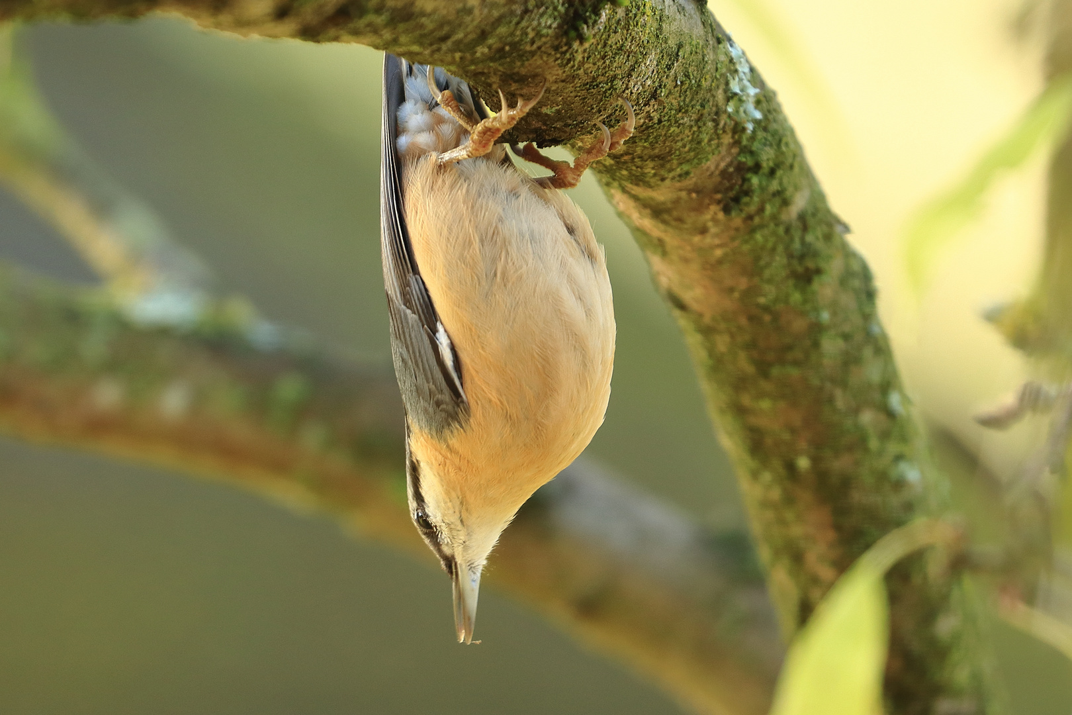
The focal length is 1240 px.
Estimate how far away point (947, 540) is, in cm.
26.3
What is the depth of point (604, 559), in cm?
34.7
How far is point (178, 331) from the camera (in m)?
0.351
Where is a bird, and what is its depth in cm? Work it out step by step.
Position in the image: (488, 315)
Endpoints: (466, 84), (470, 641)
Span in pixels = √((470 − 466)² + (641 − 84)²) = 557 px
True span ≈ 11.2 cm
Depth = focal length × true span / span in pixels = 1240 × 11.2 / 557 = 24.9 cm
